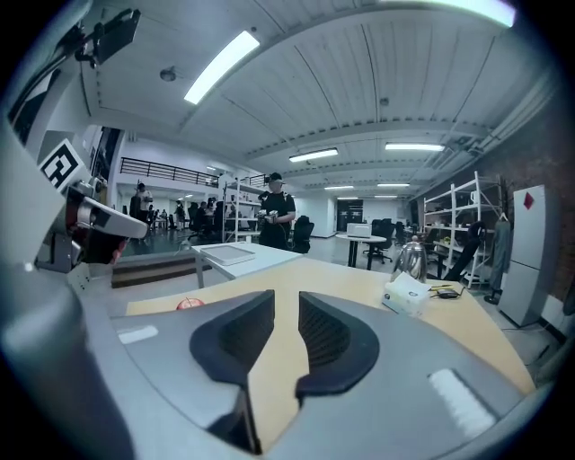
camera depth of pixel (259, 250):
1134 mm
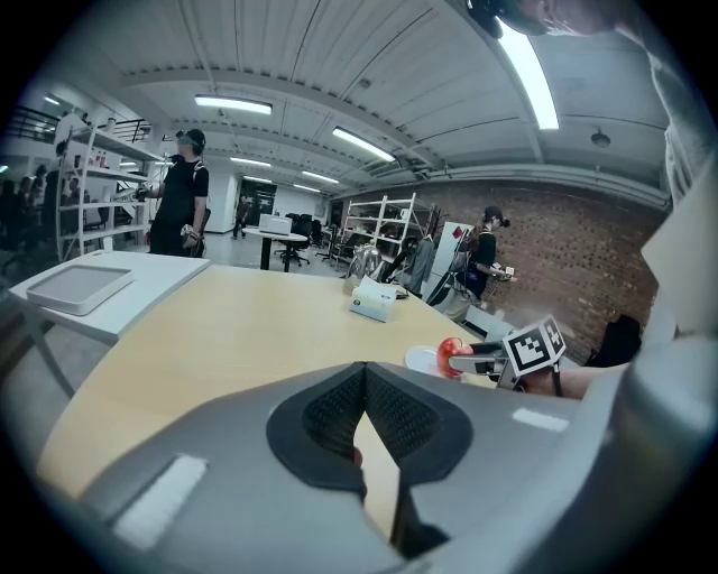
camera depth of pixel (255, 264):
3043 mm
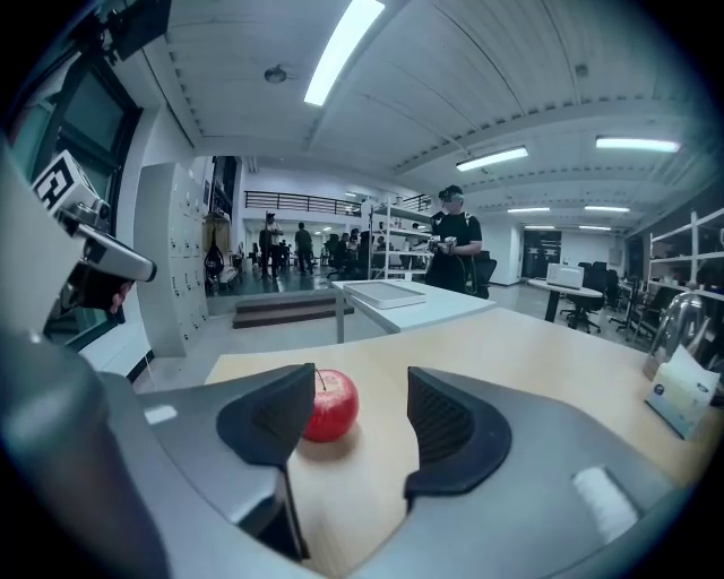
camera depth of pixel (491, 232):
4711 mm
